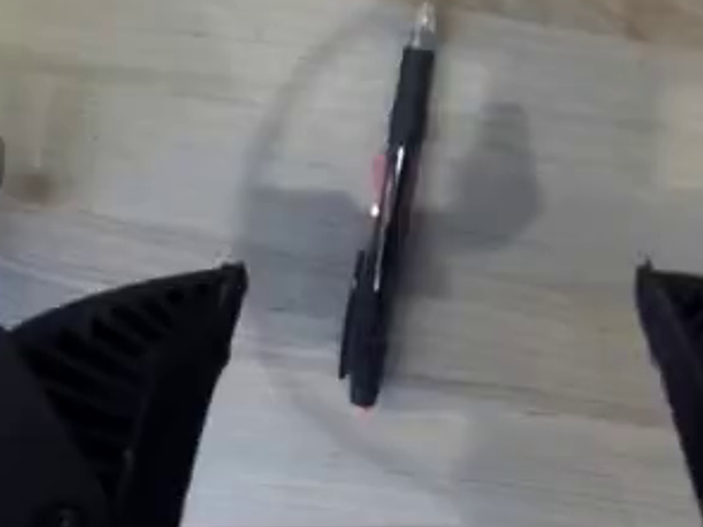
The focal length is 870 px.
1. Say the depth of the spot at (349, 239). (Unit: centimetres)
Roughly 31.0cm.
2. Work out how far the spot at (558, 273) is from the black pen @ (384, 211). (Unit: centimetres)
About 6.6cm, straight-line.
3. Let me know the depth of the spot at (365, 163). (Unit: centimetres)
30.4cm, roughly.
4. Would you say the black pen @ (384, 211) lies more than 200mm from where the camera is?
Yes
